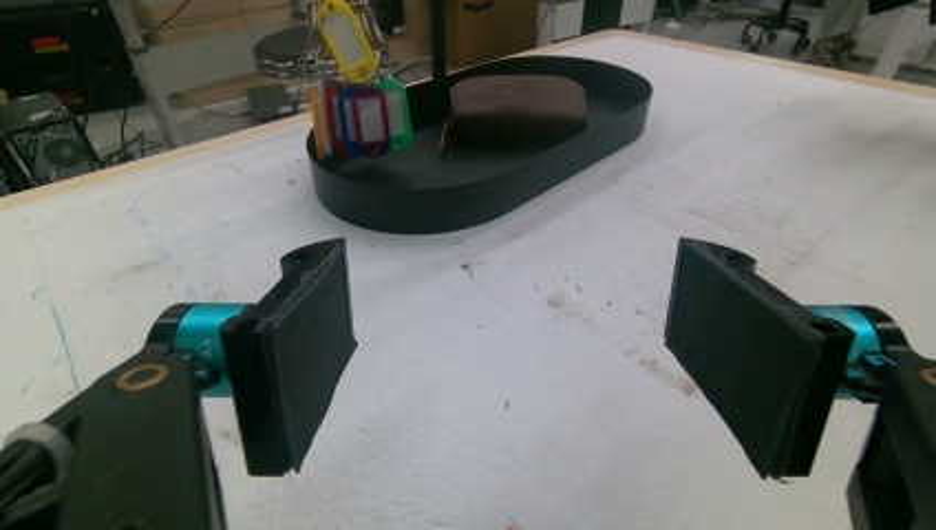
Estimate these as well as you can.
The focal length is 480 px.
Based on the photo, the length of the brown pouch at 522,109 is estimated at 10.0 centimeters.
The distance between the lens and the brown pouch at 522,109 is 35.4 centimeters.
